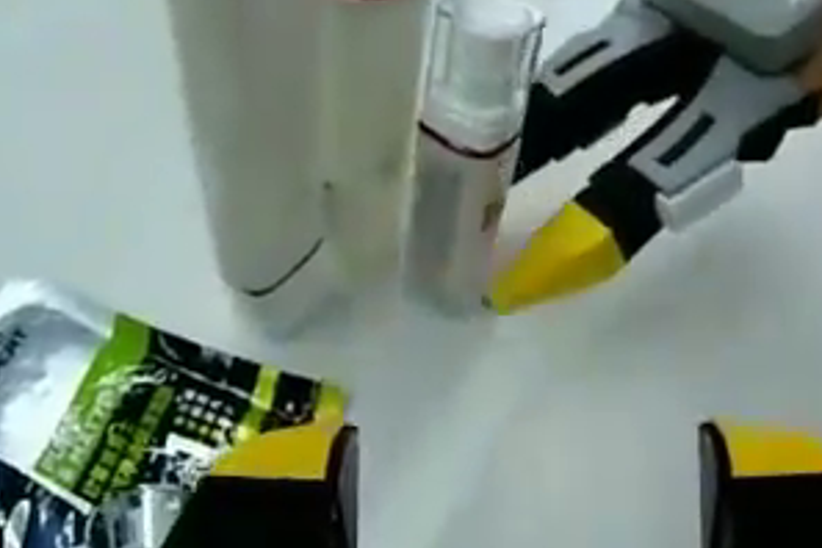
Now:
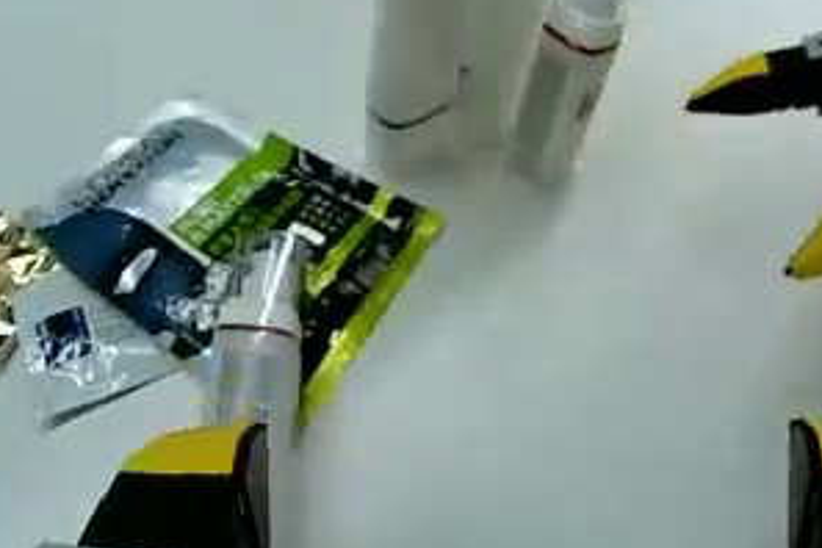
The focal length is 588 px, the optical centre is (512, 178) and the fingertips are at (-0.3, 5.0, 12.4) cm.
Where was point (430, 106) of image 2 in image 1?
[297, 256]
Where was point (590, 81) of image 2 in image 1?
[491, 189]
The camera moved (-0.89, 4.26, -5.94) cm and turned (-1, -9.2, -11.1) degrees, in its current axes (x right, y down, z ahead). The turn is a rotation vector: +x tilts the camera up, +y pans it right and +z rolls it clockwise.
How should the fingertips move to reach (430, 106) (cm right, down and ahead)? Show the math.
In image 1: (297, 256)
Lens distortion: small
With the camera's turn undone = (297, 256) rotated by (1, 9.2, 11.1) degrees = (389, 210)
Shift in y = 210 - 106 = 104 px
Pixels from centre = 210 - 178 = 32 px
Depth = (focal length · move down - pixels from centre · move ahead) / shift = (588 · 4.26 - 32 · (-5.94)) / 104 = (2504.88 - (-190.08)) / 104 = 2694.96 / 104 = 25.9 cm
Right of the camera = (x - centre x) · depth / focal length = (430 - 512) · 25.9 / 588 = -3.6 cm
Down from the camera = (y - centre y) · depth / focal length = (106 - 178) · 25.9 / 588 = -3.2 cm
From the fingertips = (right, down, depth) - fingertips = (-3.6, -3.2, 25.9) - (-0.3, 5.0, 12.4) = (-3.3, -8.2, 13.5) cm
If I closed now, would that point be between the fingertips? no
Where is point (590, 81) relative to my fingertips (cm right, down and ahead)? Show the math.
In image 1: (491, 189)
Lens distortion: small
With the camera's turn undone = (491, 189) rotated by (1, 9.2, 11.1) degrees = (584, 184)
Shift in y = 184 - 81 = 103 px
Pixels from centre = 184 - 178 = 6 px
Depth = (focal length · move down - pixels from centre · move ahead) / shift = (588 · 4.26 - 6 · (-5.94)) / 103 = (2504.88 - (-35.64)) / 103 = 2540.52 / 103 = 24.7 cm
Right of the camera = (x - centre x) · depth / focal length = (590 - 512) · 24.7 / 588 = 3.3 cm
Down from the camera = (y - centre y) · depth / focal length = (81 - 178) · 24.7 / 588 = -4.1 cm
From the fingertips = (right, down, depth) - fingertips = (3.3, -4.1, 24.7) - (-0.3, 5.0, 12.4) = (3.6, -9.1, 12.3) cm
If I closed now, would that point be between the fingertips? no
